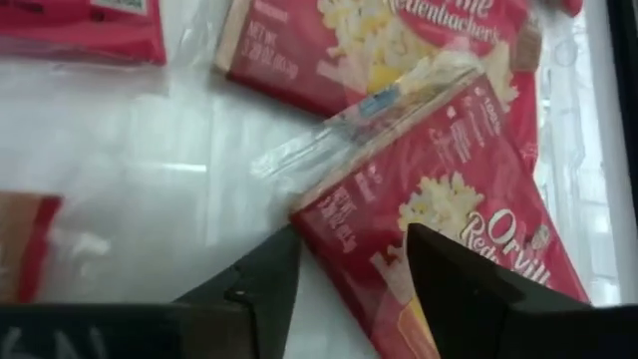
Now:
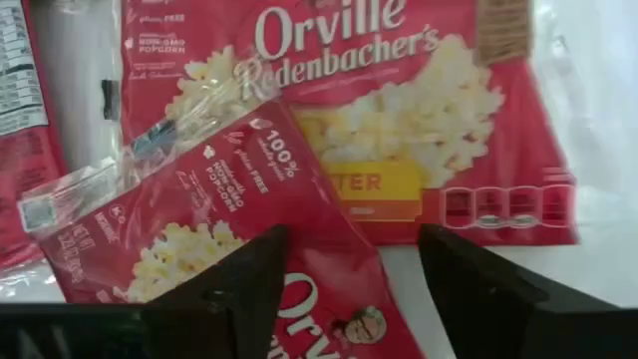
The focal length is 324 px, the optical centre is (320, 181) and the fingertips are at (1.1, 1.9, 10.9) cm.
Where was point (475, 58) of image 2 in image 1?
[509, 63]
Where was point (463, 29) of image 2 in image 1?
[510, 41]
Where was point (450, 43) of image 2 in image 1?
[502, 46]
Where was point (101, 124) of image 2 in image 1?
out of view
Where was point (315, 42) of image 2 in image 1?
out of view
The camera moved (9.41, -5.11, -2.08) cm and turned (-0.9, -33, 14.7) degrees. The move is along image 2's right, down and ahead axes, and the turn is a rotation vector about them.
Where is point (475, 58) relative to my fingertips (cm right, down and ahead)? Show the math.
Match in image 1: (509, 63)
Lens distortion: small
With the camera's turn undone = (509, 63) rotated by (0.9, 33, -14.7) degrees = (866, -162)
Disparity in x = 866 - 475 = 391 px
Pixels from centre = 866 - 320 = 546 px
Depth = (focal length · move right - pixels from centre · move ahead) / disparity = (324 · 9.41 - 546 · (-2.08)) / 391 = (3048.84 - (-1135.68)) / 391 = 4184.52 / 391 = 10.7 cm
Right of the camera = (x - centre x) · depth / focal length = (475 - 320) · 10.7 / 324 = 5.1 cm
Down from the camera = (y - centre y) · depth / focal length = (58 - 181) · 10.7 / 324 = -4.1 cm
Offset = (right, down, depth) - fingertips = (5.1, -4.1, 10.7) - (1.1, 1.9, 10.9) = (4.0, -6.0, -0.2) cm
Between the fingers? no
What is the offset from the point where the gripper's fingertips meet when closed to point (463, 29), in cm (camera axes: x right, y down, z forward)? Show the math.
Match in image 1: (510, 41)
Lens distortion: small
With the camera's turn undone = (510, 41) rotated by (0.9, 33, -14.7) degrees = (856, -200)
Disparity in x = 856 - 463 = 393 px
Pixels from centre = 856 - 320 = 536 px
Depth = (focal length · move right - pixels from centre · move ahead) / disparity = (324 · 9.41 - 536 · (-2.08)) / 393 = (3048.84 - (-1114.88)) / 393 = 4163.72 / 393 = 10.6 cm
Right of the camera = (x - centre x) · depth / focal length = (463 - 320) · 10.6 / 324 = 4.7 cm
Down from the camera = (y - centre y) · depth / focal length = (29 - 181) · 10.6 / 324 = -5.0 cm
Offset = (right, down, depth) - fingertips = (4.7, -5.0, 10.6) - (1.1, 1.9, 10.9) = (3.6, -6.9, -0.3) cm
Between the fingers? no
